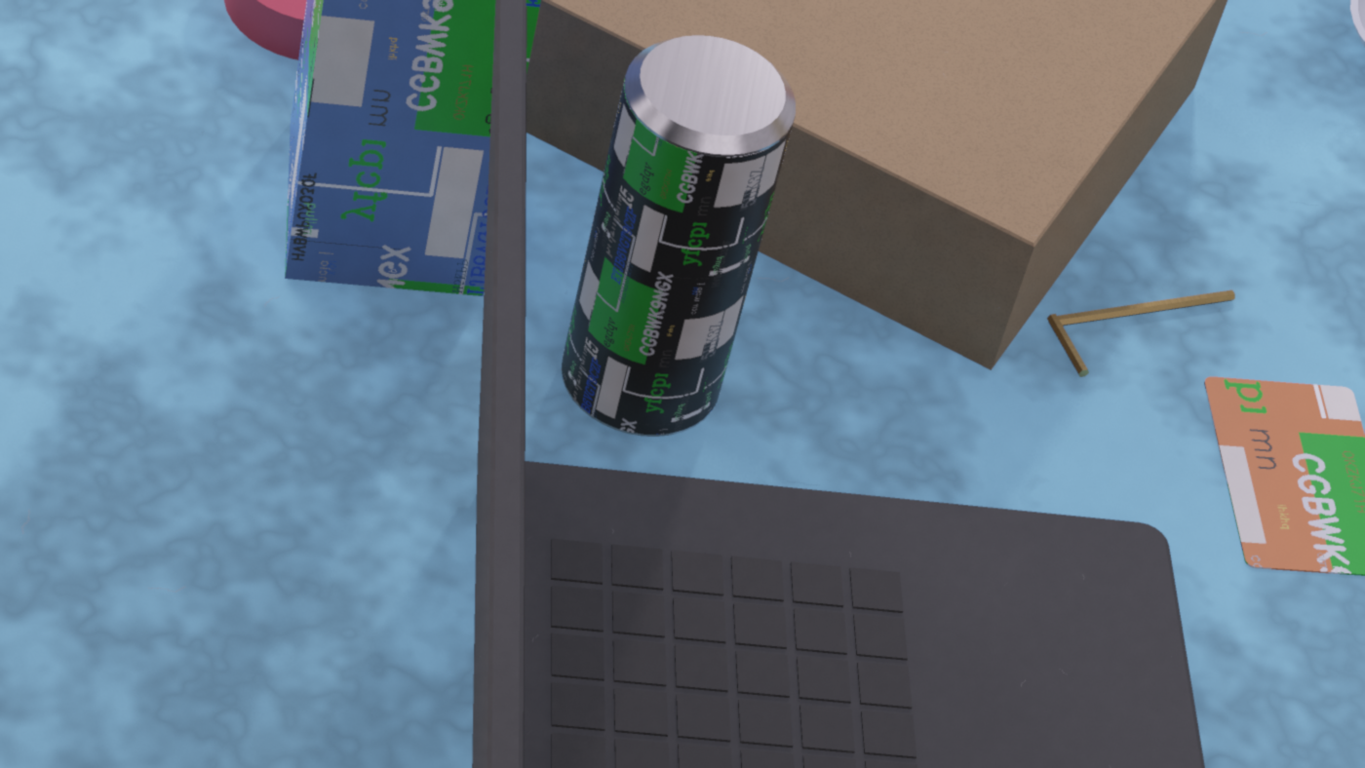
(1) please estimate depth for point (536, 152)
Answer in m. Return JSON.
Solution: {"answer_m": 1.24}
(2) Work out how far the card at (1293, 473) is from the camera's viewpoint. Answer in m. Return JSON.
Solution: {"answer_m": 1.20}
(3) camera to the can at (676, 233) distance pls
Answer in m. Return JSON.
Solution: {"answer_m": 1.08}
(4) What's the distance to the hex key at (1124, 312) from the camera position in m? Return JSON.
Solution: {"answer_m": 1.23}
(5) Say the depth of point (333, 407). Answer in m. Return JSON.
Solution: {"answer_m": 1.14}
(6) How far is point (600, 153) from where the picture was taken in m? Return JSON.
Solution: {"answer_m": 1.23}
